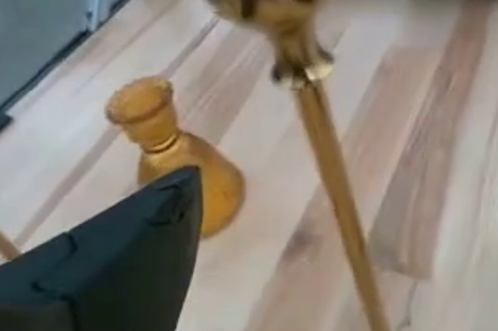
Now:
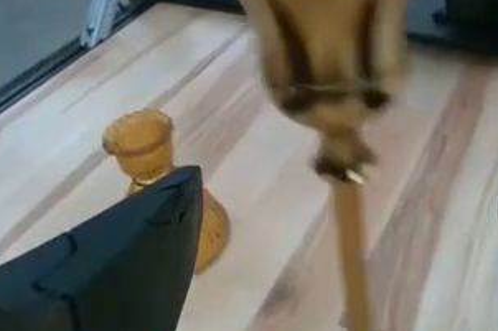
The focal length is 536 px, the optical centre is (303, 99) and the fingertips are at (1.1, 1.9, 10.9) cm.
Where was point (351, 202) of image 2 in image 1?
[316, 104]
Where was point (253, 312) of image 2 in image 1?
[275, 261]
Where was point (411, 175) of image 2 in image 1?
[419, 112]
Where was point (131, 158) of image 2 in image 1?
[136, 125]
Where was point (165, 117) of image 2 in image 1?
[165, 83]
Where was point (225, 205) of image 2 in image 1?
[237, 165]
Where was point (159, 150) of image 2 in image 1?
[162, 114]
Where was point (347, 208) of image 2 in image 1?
[313, 112]
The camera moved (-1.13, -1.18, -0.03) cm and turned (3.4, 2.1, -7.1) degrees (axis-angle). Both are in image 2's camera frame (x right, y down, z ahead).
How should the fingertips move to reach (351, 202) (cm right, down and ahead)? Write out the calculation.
In image 1: (316, 104)
Lens distortion: small
With the camera's turn undone = (316, 104) rotated by (-3.4, -2.1, 7.1) degrees = (294, 136)
Parallax in y = 136 − 202 = -66 px
Pixels from centre = 136 − 99 = 37 px
Depth = (focal length × move down − pixels from centre × move ahead) / parallax = (536 × (-1.18) − 37 × (-0.03)) / (-66) = (-632.48 − (-1.11)) / (-66) = -631.37 / (-66) = 9.6 cm
Right of the camera = (x − centre x) × depth / focal length = (351 − 303) × 9.6 / 536 = 0.9 cm
Down from the camera = (y − centre y) × depth / focal length = (202 − 99) × 9.6 / 536 = 1.8 cm
From the fingertips = (right, down, depth) − fingertips = (0.9, 1.8, 9.6) − (1.1, 1.9, 10.9) = (-0.2, -0.1, -1.3) cm
Between the fingers? yes
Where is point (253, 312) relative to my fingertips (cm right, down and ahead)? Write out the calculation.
In image 1: (275, 261)
Lens distortion: small
With the camera's turn undone = (275, 261) rotated by (-3.4, -2.1, 7.1) degrees = (232, 291)
Parallax in x = 232 − 253 = -21 px
Pixels from centre = 232 − 303 = -71 px
Depth = (focal length × move right − pixels from centre × move ahead) / parallax = (536 × (-1.13) − (-71) × (-0.03)) / (-21) = (-605.68 − 2.13) / (-21) = -607.81 / (-21) = 28.9 cm
Right of the camera = (x − centre x) × depth / focal length = (253 − 303) × 28.9 / 536 = -2.7 cm
Down from the camera = (y − centre y) × depth / focal length = (312 − 99) × 28.9 / 536 = 11.5 cm
From the fingertips = (right, down, depth) − fingertips = (-2.7, 11.5, 28.9) − (1.1, 1.9, 10.9) = (-3.8, 9.6, 18.0) cm
Between the fingers? no
